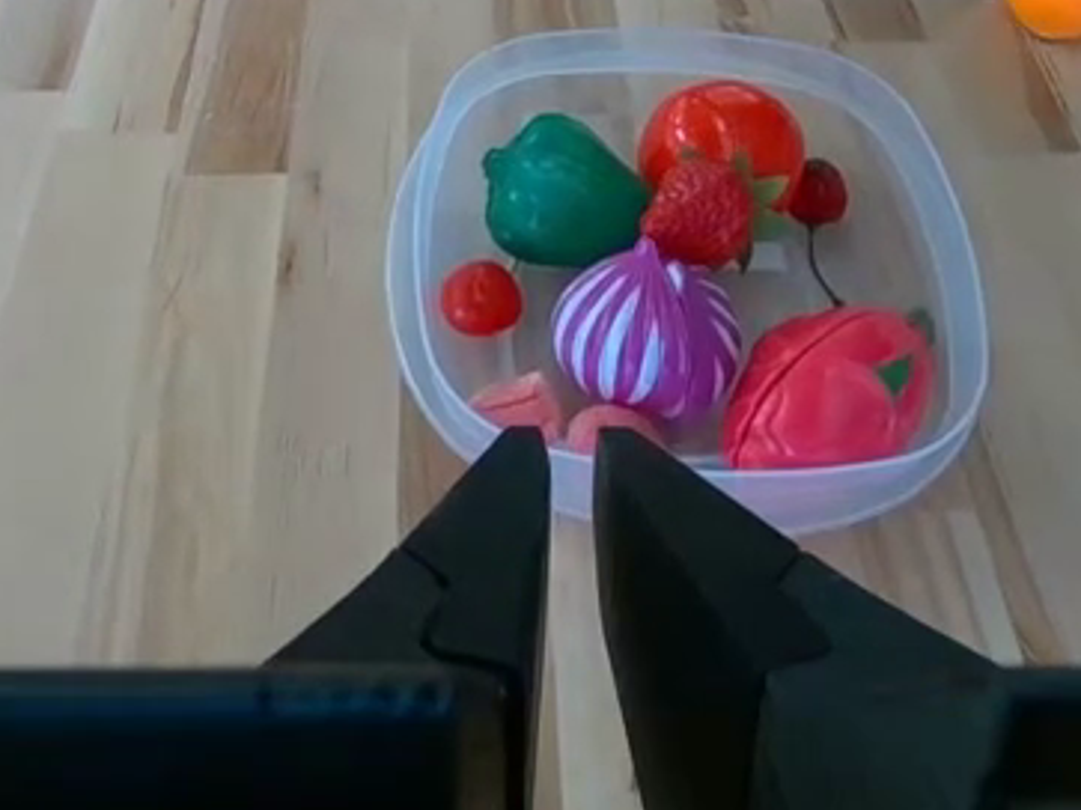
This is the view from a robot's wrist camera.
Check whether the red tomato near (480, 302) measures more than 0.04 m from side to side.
Nope

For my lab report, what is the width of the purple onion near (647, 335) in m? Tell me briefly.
The purple onion near (647, 335): about 0.055 m.

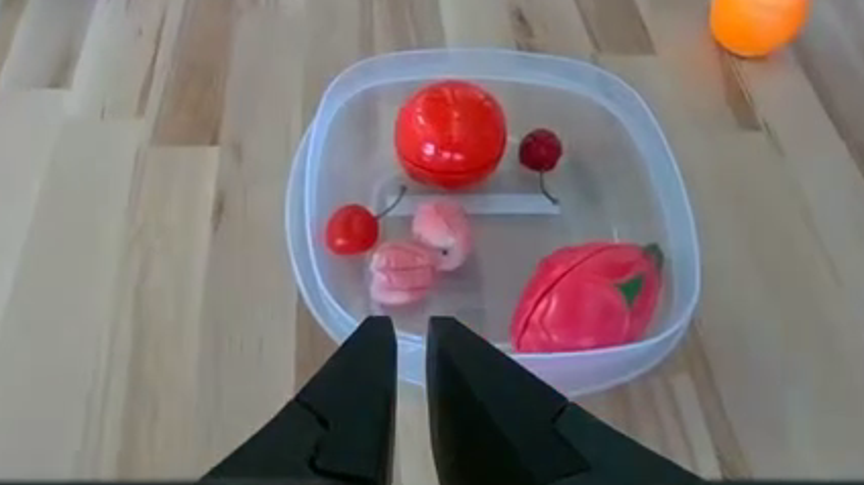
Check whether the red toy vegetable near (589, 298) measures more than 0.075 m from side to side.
Nope

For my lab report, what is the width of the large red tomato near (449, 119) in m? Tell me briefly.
The large red tomato near (449, 119): about 0.052 m.

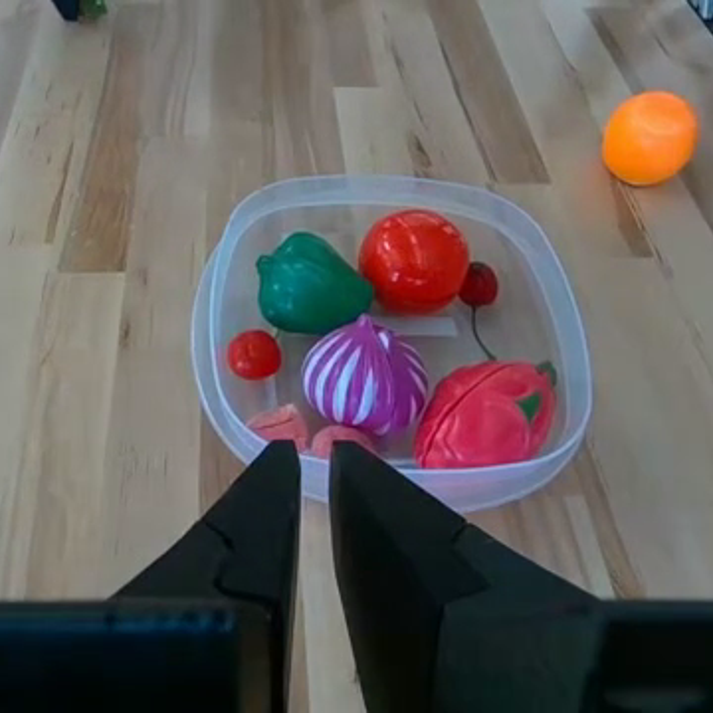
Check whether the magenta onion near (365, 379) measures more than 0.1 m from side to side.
Nope

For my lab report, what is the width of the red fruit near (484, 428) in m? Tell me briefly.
The red fruit near (484, 428): about 0.054 m.

